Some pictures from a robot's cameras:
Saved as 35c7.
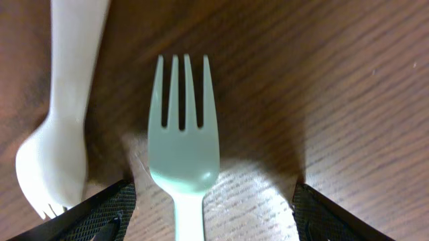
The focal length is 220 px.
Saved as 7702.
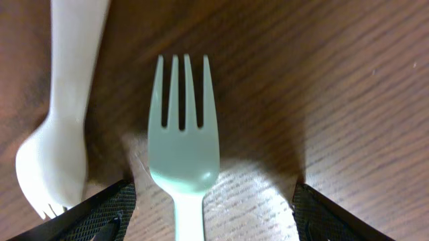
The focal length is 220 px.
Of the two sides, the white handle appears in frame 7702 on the left.
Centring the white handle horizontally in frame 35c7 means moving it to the right.
